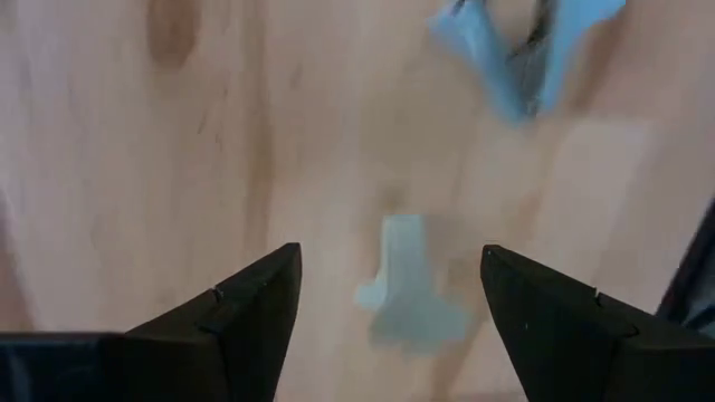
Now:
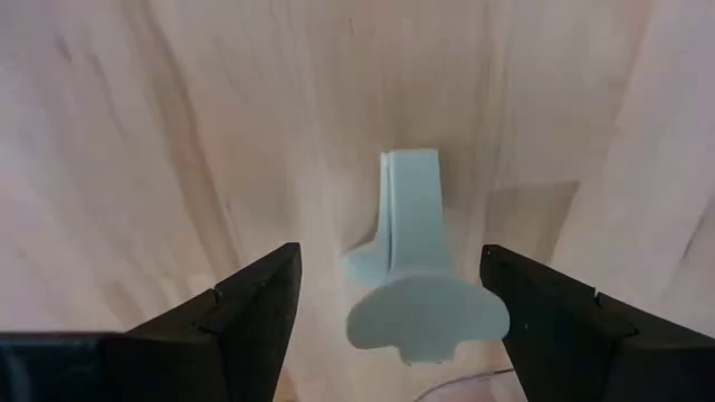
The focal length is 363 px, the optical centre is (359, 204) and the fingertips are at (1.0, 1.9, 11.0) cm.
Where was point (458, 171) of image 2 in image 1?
[436, 236]
